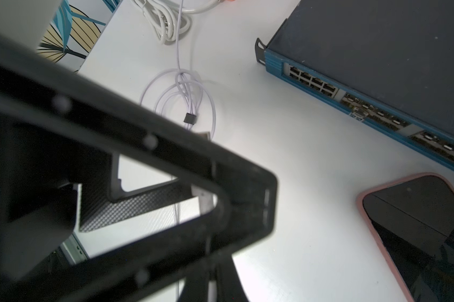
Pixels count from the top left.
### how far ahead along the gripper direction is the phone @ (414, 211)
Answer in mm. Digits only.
62

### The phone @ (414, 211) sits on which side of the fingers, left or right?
right

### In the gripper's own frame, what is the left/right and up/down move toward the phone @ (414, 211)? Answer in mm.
190 to the right and 44 down

